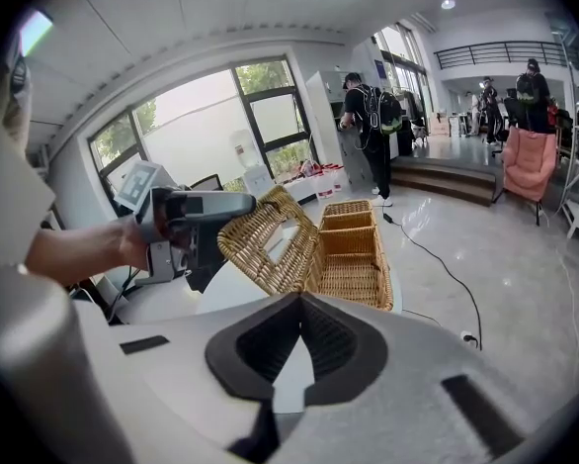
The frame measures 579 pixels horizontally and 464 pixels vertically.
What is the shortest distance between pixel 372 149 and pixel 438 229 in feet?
3.43

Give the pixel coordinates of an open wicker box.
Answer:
[353, 258]

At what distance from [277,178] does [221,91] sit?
167.9cm

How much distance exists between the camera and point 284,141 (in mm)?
2191

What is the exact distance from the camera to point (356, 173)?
2.04m

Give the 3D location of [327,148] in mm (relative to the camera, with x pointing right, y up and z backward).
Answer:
(578, 1281, -2037)

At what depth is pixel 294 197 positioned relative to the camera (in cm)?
231.7

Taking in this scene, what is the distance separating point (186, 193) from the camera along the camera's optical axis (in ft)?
0.49

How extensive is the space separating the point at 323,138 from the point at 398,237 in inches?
70.40

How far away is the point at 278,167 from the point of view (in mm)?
2377

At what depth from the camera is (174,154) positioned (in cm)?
175.4

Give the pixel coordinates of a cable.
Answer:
[436, 258]

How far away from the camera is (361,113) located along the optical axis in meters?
1.16

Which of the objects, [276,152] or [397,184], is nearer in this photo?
[397,184]

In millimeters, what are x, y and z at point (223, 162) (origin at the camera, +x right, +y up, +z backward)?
(-1028, 1044, -2058)

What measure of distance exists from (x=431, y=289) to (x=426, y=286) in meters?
0.04

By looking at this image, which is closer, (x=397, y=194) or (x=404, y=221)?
(x=404, y=221)

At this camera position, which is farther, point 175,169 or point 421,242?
point 175,169

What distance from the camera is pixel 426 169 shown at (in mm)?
1523
